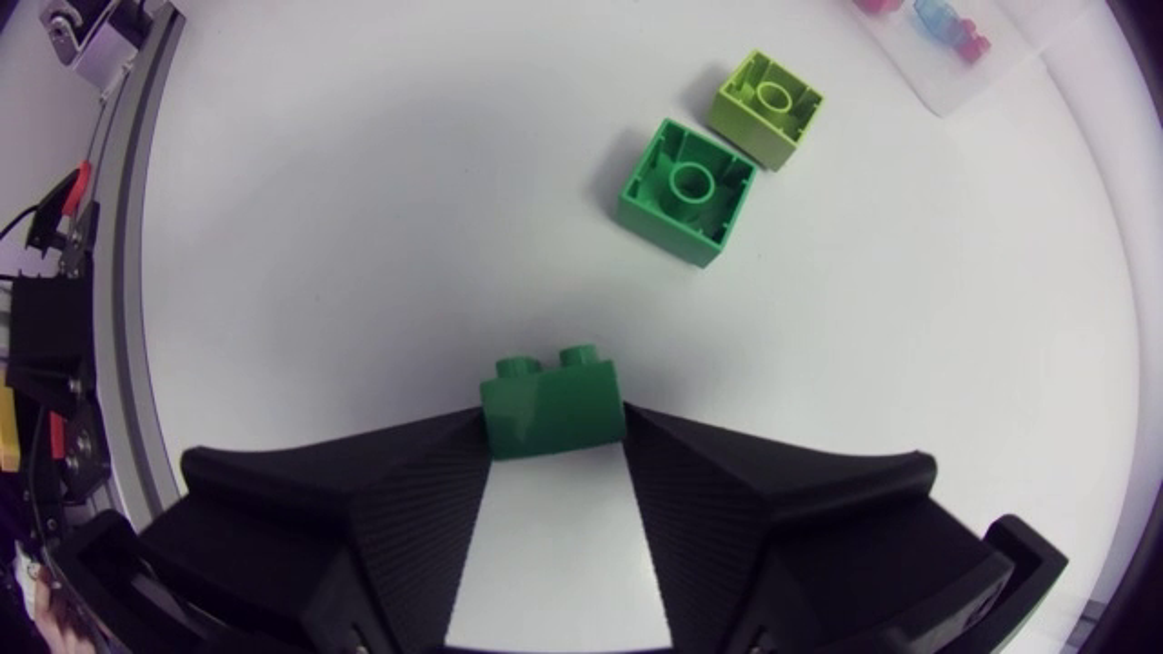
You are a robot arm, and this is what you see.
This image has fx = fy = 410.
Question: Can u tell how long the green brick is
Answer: 4.0 centimetres.

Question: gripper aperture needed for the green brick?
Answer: 2.5 centimetres.

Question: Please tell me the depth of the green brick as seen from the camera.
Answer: 11.8 centimetres.

